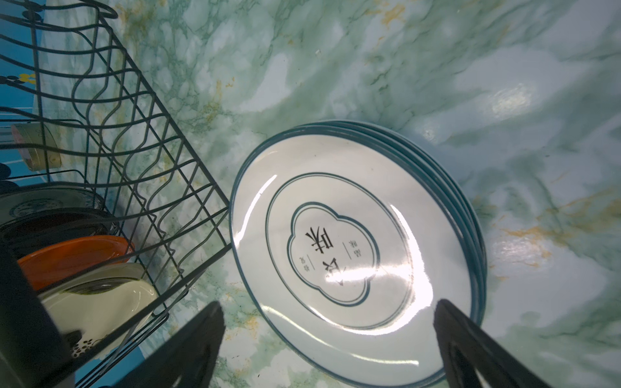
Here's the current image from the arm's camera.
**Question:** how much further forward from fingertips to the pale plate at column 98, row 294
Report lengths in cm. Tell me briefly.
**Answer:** 16.7 centimeters ahead.

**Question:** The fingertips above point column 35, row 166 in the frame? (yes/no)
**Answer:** No.

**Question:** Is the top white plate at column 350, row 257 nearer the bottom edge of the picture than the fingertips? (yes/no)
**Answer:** No.

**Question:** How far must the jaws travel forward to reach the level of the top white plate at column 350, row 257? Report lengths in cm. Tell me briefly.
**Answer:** 5.1 centimeters more.

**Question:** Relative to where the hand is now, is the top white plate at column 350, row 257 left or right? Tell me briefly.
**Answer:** Hmm, right.

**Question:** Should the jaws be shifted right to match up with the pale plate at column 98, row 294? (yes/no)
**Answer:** No

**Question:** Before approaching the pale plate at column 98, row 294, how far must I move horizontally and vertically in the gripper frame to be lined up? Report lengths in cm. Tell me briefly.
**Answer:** Move 34.4 centimeters left and 19.2 centimeters down.

